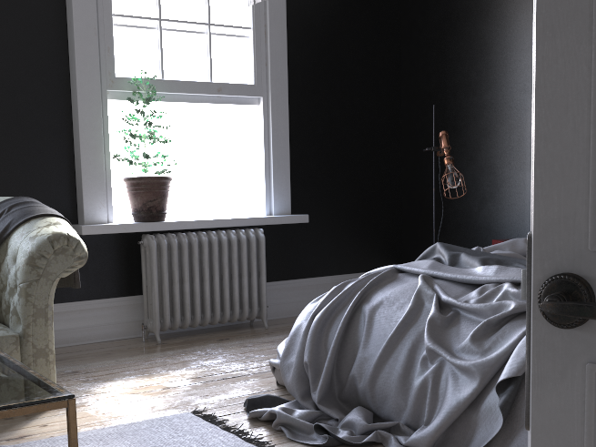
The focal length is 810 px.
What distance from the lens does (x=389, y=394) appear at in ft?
12.1

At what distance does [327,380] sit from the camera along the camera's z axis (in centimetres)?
390

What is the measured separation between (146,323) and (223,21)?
98.7 inches

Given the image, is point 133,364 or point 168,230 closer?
point 133,364

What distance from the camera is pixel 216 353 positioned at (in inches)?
221

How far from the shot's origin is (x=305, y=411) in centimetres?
382

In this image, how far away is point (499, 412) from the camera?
10.2 ft

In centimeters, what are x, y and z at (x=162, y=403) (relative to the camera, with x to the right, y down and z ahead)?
(-74, 98, 431)

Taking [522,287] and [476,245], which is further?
[476,245]

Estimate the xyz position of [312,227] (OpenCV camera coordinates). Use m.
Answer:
(0.13, 0.04, 7.29)

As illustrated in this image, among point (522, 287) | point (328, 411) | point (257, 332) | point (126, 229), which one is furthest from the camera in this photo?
point (257, 332)

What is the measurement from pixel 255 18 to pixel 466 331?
4072 mm

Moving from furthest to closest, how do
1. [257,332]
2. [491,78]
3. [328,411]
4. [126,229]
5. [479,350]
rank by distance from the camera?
[491,78] → [257,332] → [126,229] → [328,411] → [479,350]

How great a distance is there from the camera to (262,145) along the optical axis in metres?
6.87

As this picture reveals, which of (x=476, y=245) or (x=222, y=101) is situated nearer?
(x=222, y=101)

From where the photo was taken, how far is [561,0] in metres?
1.13

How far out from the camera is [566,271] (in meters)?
1.14

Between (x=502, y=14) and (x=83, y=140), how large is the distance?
11.6 feet

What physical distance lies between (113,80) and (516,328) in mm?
3918

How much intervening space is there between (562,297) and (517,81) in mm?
5890

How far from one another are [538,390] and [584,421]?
78 mm

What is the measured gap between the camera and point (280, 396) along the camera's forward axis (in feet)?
14.5

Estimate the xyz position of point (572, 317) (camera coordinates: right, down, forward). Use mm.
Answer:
(381, 130, 1118)
